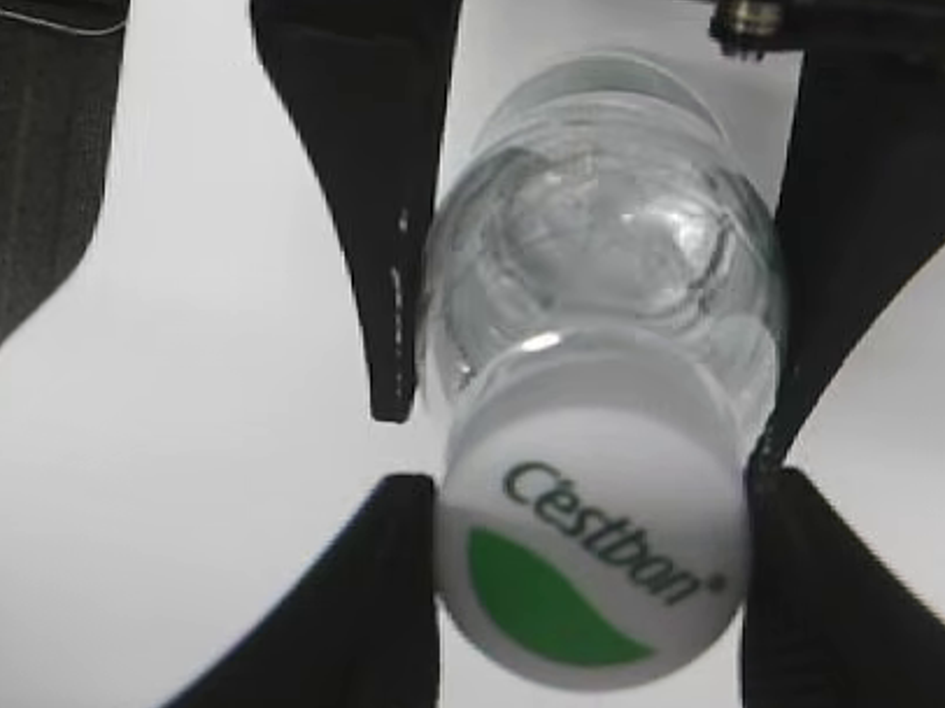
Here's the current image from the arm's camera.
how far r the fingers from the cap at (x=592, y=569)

about 0.7 in

